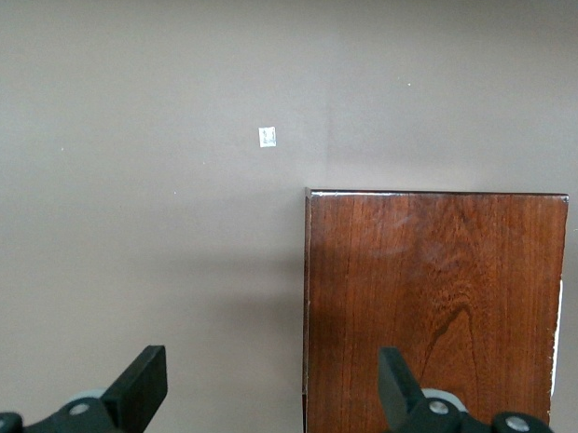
which one closer to camera, the spot at [317, 117] or the spot at [385, 374]? The spot at [385, 374].
Which object has the greater depth, the spot at [93, 402] or the spot at [62, 323]? The spot at [62, 323].
The spot at [317, 117] to the spot at [385, 374], how far (mm)? 464 millimeters.
What's the depth of the spot at [329, 377] in this frame (mm)? 367 millimeters.
